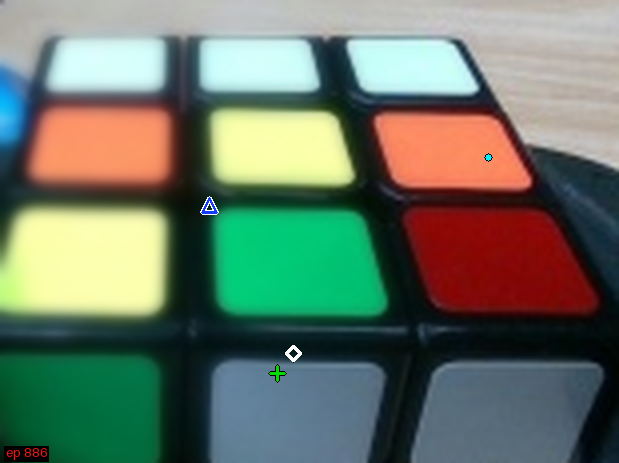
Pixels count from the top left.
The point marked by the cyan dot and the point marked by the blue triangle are 32 millimetres apart.
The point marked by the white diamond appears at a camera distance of 75 millimetres.
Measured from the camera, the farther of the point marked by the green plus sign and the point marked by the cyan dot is the point marked by the cyan dot.
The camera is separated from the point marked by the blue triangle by 87 millimetres.
